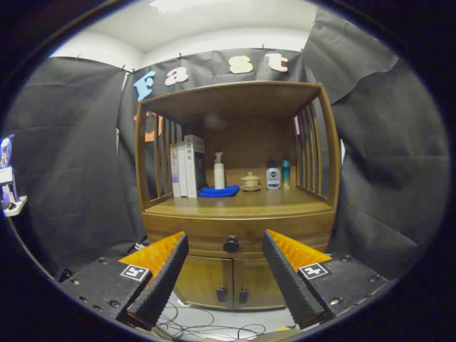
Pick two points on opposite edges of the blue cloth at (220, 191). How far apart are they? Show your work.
Actual span ≈ 15.8 cm
Edge pixels: (198, 193), (238, 190)
Span in the image = sqrt((238 - 198)^2 + (193 - 190)^2) = 40 px
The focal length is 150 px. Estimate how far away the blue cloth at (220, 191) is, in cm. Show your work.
Distance = focal length * actual span / span in the image = 150 * 15.8 / 40 = 59.2 cm
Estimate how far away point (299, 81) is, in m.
0.90
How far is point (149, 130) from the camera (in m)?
1.01
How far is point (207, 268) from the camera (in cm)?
36.6
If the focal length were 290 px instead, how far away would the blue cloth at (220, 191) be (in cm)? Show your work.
Distance = focal length * actual span / span in the image = 290 * 15.8 / 40 = 114.5 cm
